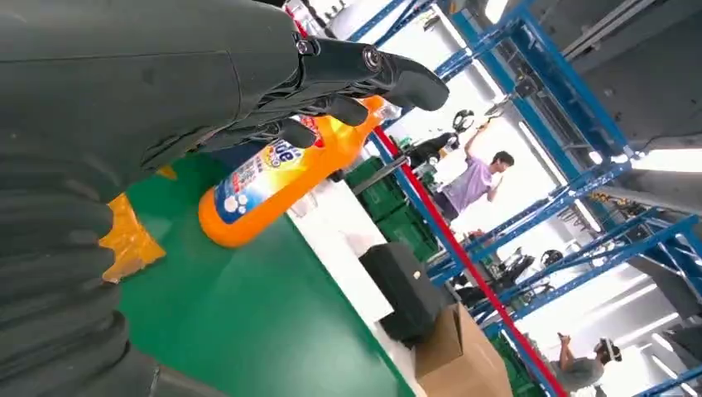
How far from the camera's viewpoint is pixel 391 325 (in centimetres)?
72.9

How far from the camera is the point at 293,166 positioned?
40.9 cm

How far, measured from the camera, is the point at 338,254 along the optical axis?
0.683 m
